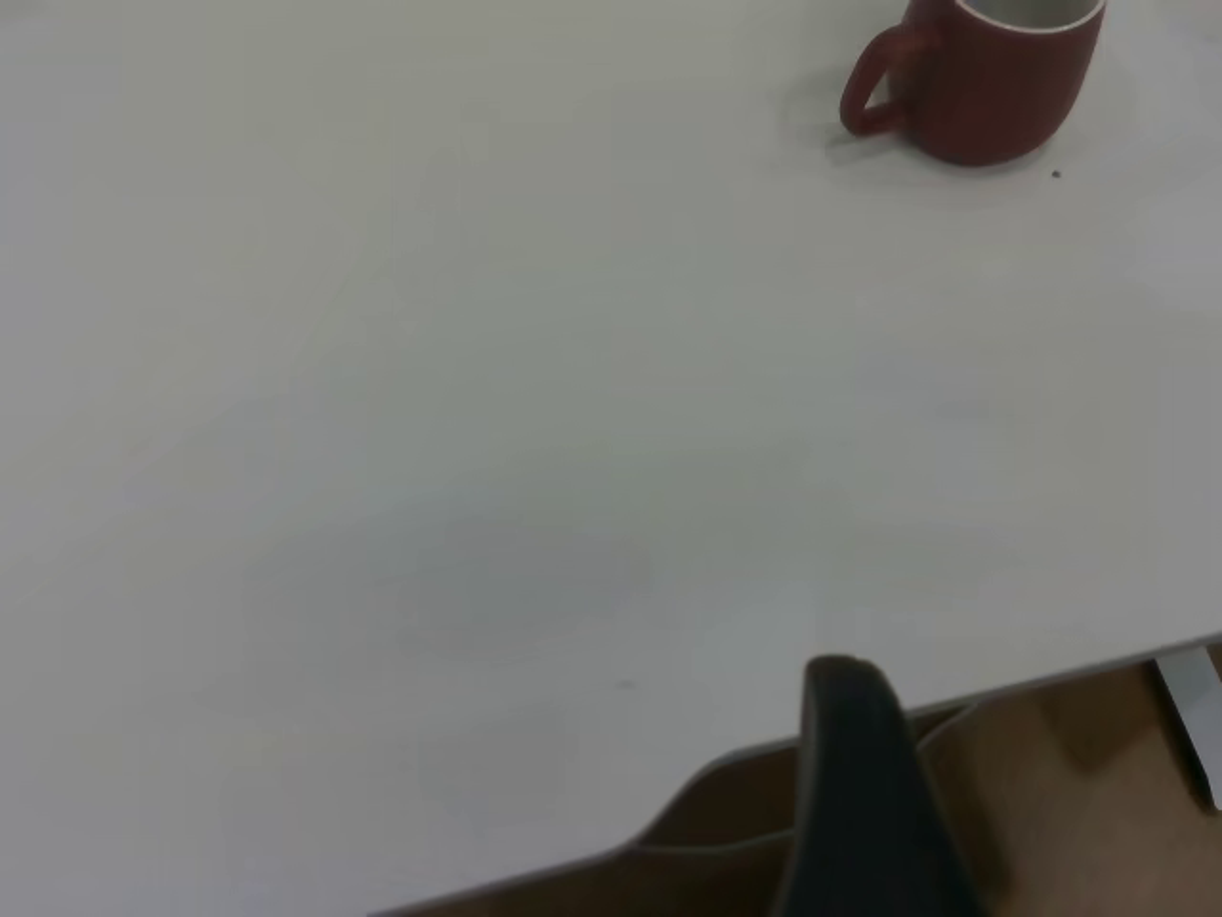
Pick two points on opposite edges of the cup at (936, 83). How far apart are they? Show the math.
Physical span ≈ 10.9 cm
Opposite edges: (848, 83), (1081, 83)
Span in the image = 1081 - 848 = 233 px
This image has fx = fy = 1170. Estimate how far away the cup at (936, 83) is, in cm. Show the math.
Depth = focal length × physical span / span in the image = 1170 × 10.9 / 233 = 54.7 cm
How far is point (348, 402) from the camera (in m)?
0.515
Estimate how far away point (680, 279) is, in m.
0.552
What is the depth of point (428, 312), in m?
0.538
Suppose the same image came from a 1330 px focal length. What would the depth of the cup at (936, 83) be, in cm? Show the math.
Depth = focal length × physical span / span in the image = 1330 × 10.9 / 233 = 62.2 cm
